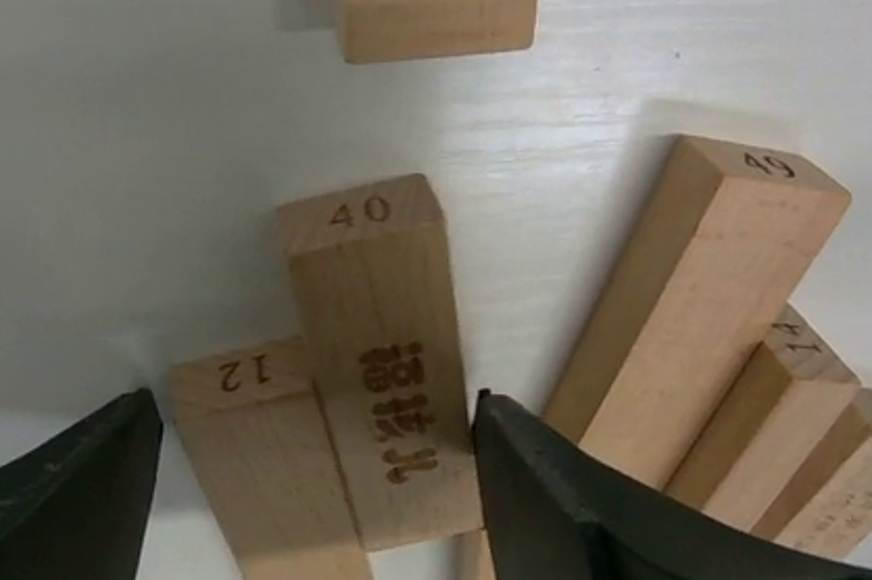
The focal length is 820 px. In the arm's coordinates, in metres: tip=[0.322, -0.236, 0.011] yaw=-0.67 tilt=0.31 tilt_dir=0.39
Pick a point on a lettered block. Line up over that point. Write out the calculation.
Lettered block: pixel (737, 222)
Spot straight below the gripper: (310, 409)
Offset right in the picture: about 0.065 m
Offset up in the picture: about 0.041 m
Picture right, in the arm's axes = (cos(yaw), sin(yaw)) = (cos(-0.67), sin(-0.67)) = (0.784, -0.621)
Picture up, in the arm's axes = (-sin(yaw), cos(yaw)) = (0.621, 0.784)
Move = offset right * picture right + offset up * picture up = 0.065 * (0.784, -0.621) + 0.041 * (0.621, 0.784) = (0.076, -0.008) m
Target = tip + move = (0.322, -0.236) + (0.076, -0.008) = (0.398, -0.244) m
Length of the move = sqrt(0.076^2 + (-0.008)^2) = 0.076 m
Already lined up (within 0.02 m)? 0.076 >= 0.02, so no
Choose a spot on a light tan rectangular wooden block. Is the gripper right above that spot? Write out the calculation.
Light tan rectangular wooden block: pixel (245, 405)
Spot straight below the gripper: (310, 409)
Offset right in the picture: about -0.011 m
Offset up in the picture: about 0.011 m
Picture right, in the arm's axes = (cos(yaw), sin(yaw)) = (cos(-0.67), sin(-0.67)) = (0.784, -0.621)
Picture up, in the arm's axes = (-sin(yaw), cos(yaw)) = (0.621, 0.784)
Move = offset right * picture right + offset up * picture up = -0.011 * (0.784, -0.621) + 0.011 * (0.621, 0.784) = (-0.002, 0.015) m
Target = tip + move = (0.322, -0.236) + (-0.002, 0.015) = (0.320, -0.221) m
Length of the move = sqrt((-0.002)^2 + 0.015^2) = 0.015 m
Lined up (within 0.02 m)? 0.015 < 0.02, so yes
